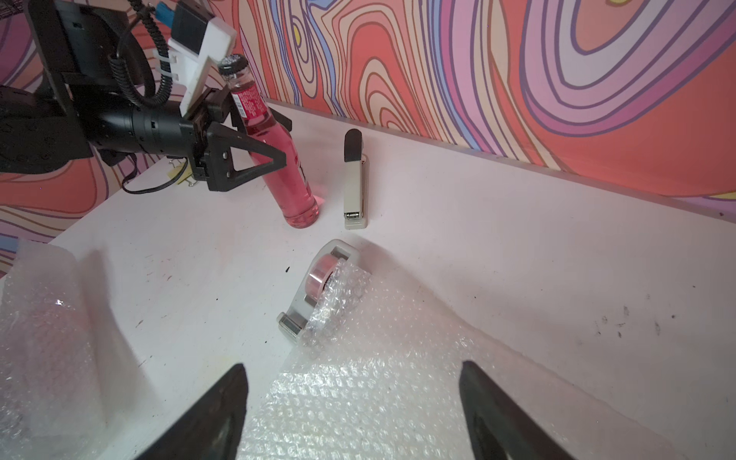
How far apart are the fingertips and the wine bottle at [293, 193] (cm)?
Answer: 28.0
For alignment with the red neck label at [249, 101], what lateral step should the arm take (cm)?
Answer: left 11.9
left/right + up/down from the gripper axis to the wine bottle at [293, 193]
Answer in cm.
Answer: left 8.9, then down 2.6
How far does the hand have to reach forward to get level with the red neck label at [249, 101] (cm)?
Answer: 24.1
